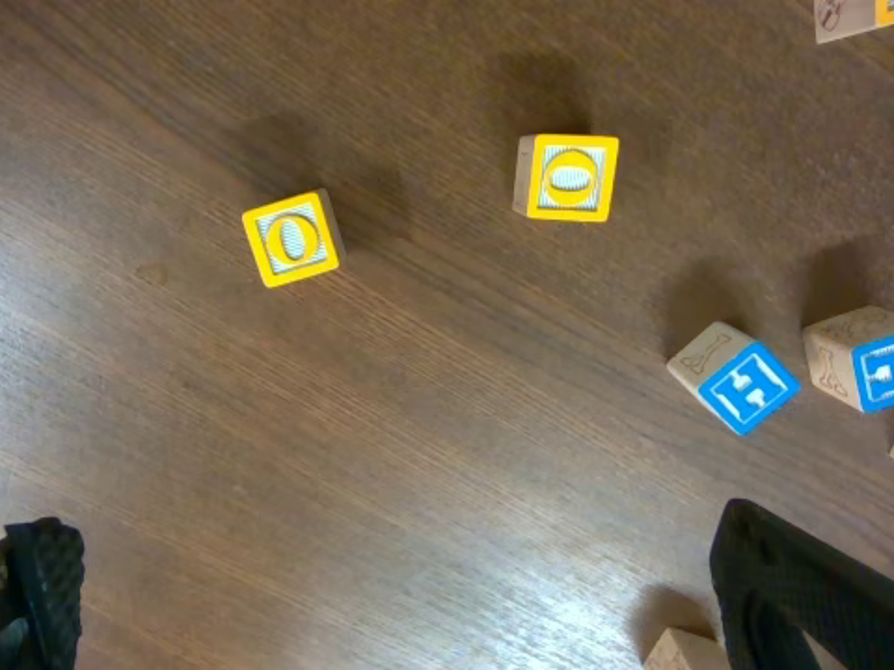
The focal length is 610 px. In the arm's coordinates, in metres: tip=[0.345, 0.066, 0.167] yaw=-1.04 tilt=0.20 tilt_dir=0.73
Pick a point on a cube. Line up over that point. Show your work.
Cube: pixel (727, 369)
Spot straight below the gripper: (392, 309)
Error right in the picture ~ 0.134 m
Error up in the picture ~ -0.015 m
Picture right, in the arm's axes = (cos(yaw), sin(yaw)) = (cos(-1.04), sin(-1.04)) = (0.506, -0.862)
Picture up, in the arm's axes = (-sin(yaw), cos(yaw)) = (0.862, 0.506)
Move = error right * picture right + error up * picture up = 0.134 * (0.506, -0.862) + (-0.015) * (0.862, 0.506) = (0.055, -0.123) m
Target = tip + move = (0.345, 0.066) + (0.055, -0.123) = (0.400, -0.057) m
Length of the move = sqrt(0.055**2 + (-0.123)**2) = 0.135 m
Lined up before the move (within 0.02 m)? 0.135 >= 0.02, so no
